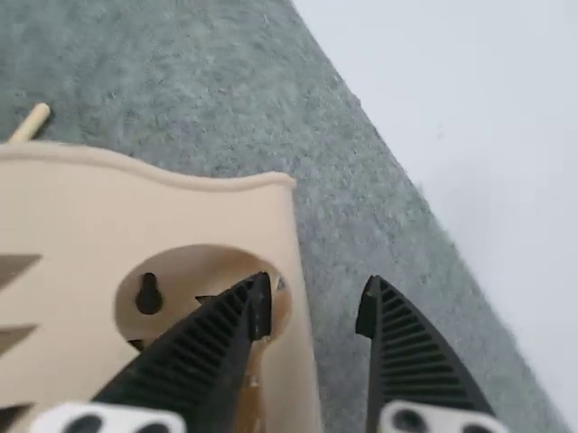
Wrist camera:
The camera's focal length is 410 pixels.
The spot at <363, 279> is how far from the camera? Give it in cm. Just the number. 24.1
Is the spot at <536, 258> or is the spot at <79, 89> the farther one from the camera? spot at <536, 258>
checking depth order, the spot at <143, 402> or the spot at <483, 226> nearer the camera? spot at <143, 402>
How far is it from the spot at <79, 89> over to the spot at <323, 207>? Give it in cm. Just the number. 13.9
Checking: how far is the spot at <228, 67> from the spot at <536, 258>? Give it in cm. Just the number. 22.6
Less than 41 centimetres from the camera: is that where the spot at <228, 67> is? Yes
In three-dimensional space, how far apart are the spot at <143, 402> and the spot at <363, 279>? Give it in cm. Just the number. 17.7
